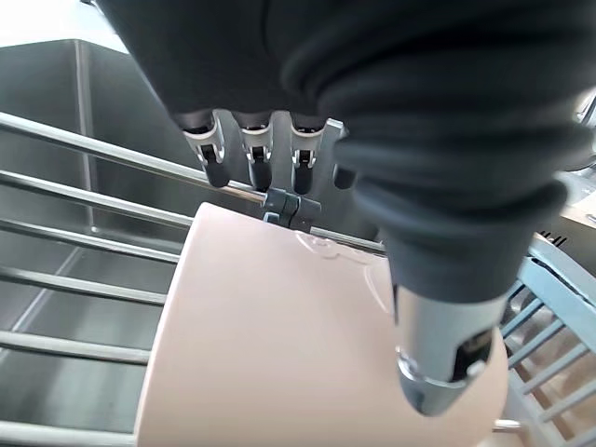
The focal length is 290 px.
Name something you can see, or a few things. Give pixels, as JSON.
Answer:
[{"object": "cup", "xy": [278, 335]}]

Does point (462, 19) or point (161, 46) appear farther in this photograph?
point (161, 46)

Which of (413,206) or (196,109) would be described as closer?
(413,206)

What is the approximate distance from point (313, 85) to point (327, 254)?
74 millimetres

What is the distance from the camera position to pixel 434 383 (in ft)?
0.265

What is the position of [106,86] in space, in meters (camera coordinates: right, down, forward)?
(-0.190, -0.148, 0.280)

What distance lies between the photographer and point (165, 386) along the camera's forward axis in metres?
0.078

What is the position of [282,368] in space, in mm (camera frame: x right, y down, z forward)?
(-7, 38, 87)

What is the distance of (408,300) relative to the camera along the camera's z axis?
74 millimetres

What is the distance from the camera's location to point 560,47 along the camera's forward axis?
1.58 inches

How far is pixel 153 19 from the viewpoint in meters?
0.062

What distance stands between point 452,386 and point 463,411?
0.105 feet

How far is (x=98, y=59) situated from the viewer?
26.6 cm

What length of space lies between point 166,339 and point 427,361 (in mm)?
73

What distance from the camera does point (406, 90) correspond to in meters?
0.047

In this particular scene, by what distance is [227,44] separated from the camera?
0.066 metres

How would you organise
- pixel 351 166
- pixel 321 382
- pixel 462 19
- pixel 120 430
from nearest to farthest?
pixel 462 19, pixel 351 166, pixel 321 382, pixel 120 430

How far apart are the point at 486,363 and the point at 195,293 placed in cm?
9.1
